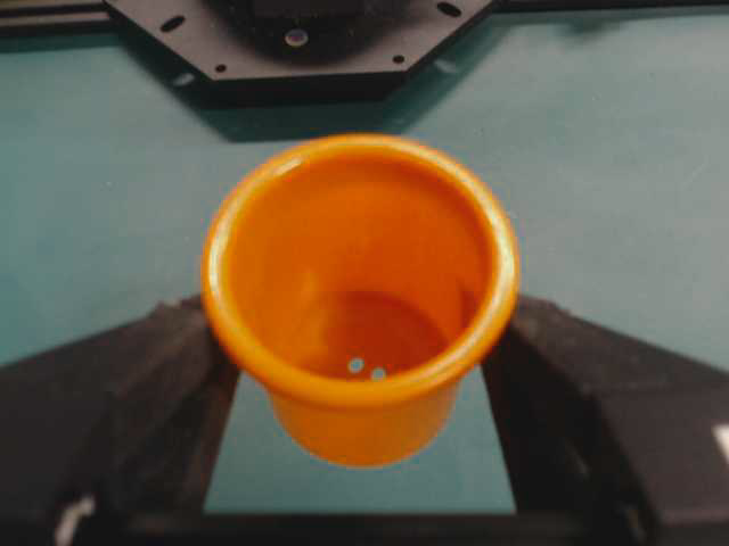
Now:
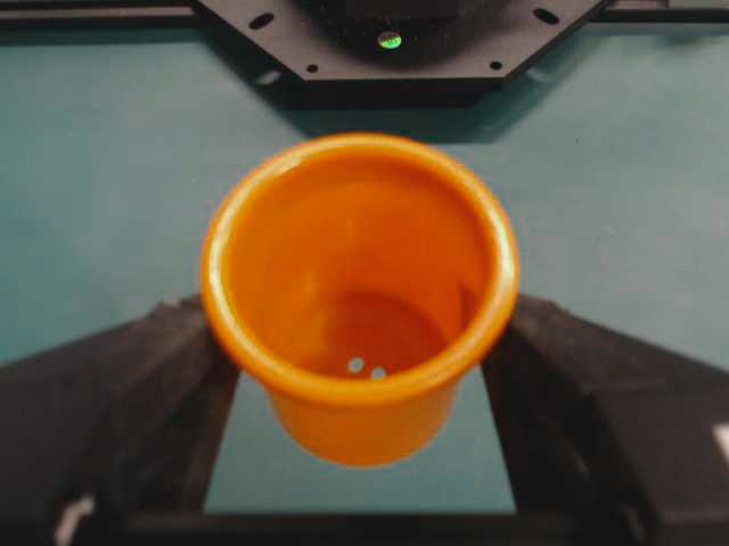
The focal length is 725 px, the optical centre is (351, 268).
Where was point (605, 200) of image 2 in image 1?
[507, 187]
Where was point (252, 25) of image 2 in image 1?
[163, 28]
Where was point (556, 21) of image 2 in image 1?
[458, 13]
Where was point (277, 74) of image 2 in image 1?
[191, 75]
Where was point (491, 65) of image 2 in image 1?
[394, 59]
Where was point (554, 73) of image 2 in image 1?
[462, 64]
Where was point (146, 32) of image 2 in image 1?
[63, 38]
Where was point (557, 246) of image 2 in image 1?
hidden
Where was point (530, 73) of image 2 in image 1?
[438, 65]
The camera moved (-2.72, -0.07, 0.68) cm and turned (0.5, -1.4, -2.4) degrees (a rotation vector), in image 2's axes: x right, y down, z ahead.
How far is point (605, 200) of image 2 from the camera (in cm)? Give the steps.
Same point in image 1: (507, 187)
Lens distortion: small
Corrected for the turn = (507, 187) rotated by (-0.5, 1.4, 2.4) degrees = (529, 200)
Parallax in x = 529 − 605 = -76 px
Pixels from centre = 529 − 351 = 178 px
Depth = (focal length × move right − pixels from centre × move ahead) / parallax = (725 × (-2.72) − 178 × 0.68) / (-76) = (-1972 − 121.04) / (-76) = -2093.04 / (-76) = 27.5 cm
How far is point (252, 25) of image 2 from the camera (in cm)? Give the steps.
Same point in image 1: (163, 28)
Lens distortion: small
Corrected for the turn = (163, 28) rotated by (-0.5, 1.4, 2.4) degrees = (192, 29)
Parallax in x = 192 − 252 = -60 px
Pixels from centre = 192 − 351 = -159 px
Depth = (focal length × move right − pixels from centre × move ahead) / parallax = (725 × (-2.72) − (-159) × 0.68) / (-60) = (-1972 − (-108.12)) / (-60) = -1863.88 / (-60) = 31.1 cm
